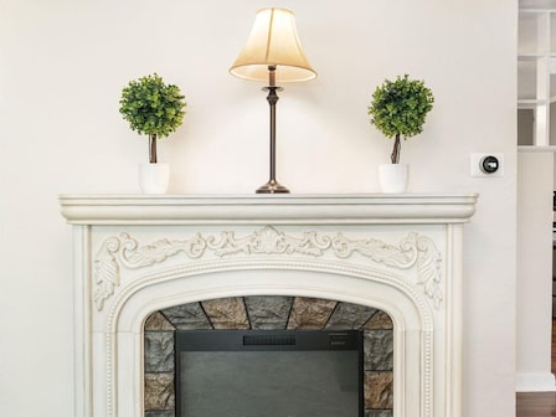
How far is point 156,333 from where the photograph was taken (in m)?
2.01

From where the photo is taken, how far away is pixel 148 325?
2012 mm

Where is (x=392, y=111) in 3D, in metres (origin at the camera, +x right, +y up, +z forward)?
(0.46, 0.39, 1.98)

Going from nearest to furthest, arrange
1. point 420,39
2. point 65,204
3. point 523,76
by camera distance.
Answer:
point 65,204, point 420,39, point 523,76

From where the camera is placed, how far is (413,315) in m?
1.98

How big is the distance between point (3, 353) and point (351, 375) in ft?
5.09

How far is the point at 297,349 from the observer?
78.5 inches

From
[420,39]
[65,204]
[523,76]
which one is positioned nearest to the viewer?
[65,204]

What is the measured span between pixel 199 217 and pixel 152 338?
0.54m

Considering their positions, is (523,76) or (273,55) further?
(523,76)

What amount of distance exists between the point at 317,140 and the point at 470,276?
0.93 meters

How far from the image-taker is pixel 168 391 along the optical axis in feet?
6.57

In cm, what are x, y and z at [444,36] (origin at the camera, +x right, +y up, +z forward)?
(75, 77, 222)

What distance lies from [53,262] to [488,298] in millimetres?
1962

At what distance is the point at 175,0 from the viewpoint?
223 centimetres

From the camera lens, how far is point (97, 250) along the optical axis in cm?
197

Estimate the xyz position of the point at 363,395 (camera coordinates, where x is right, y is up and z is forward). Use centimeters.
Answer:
(35, -76, 201)

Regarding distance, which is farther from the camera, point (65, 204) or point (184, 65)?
point (184, 65)

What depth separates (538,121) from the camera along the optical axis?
3105mm

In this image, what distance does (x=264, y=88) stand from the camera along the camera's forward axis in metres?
2.04

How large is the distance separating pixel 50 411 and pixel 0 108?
1.38 metres

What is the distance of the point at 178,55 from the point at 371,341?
4.92 ft

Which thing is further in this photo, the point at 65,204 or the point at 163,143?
the point at 163,143
